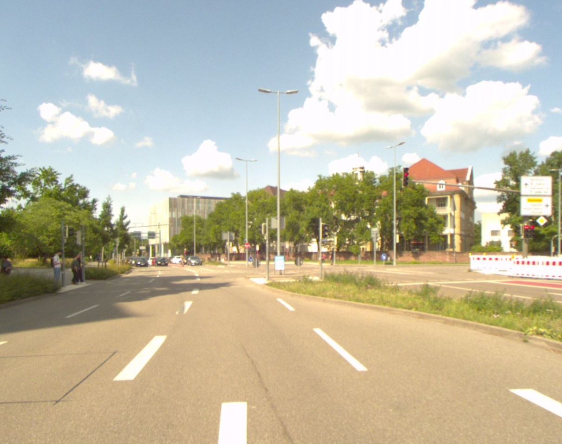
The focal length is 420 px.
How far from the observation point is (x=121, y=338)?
8409mm

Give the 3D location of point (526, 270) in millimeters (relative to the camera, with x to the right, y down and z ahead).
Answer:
(14496, 2977, 25992)

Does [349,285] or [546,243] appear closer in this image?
[349,285]

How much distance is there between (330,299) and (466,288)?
8.22m

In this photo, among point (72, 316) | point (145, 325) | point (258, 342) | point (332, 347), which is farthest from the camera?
point (72, 316)

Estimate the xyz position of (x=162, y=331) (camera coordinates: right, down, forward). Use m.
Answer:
(-2.68, 2.45, 9.11)

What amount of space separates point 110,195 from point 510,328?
97.5 ft

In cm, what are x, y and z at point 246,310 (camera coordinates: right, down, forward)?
(-106, 261, 1217)

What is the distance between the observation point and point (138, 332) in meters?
9.09

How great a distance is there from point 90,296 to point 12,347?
10.5 m

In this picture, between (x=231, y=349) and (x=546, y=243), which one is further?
(x=546, y=243)

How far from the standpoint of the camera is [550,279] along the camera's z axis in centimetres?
2341

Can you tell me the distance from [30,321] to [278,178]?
19171mm

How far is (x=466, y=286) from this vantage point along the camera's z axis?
1906cm

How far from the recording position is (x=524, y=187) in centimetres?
2663

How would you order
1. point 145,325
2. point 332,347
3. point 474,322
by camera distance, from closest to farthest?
point 332,347 → point 474,322 → point 145,325

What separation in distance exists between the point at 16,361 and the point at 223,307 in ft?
22.7

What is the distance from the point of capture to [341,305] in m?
12.2

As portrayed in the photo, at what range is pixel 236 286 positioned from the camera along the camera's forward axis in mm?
20829

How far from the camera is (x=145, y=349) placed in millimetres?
7387

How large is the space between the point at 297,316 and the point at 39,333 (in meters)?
6.24

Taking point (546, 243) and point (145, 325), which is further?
point (546, 243)

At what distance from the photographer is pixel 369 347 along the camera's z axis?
23.6 ft
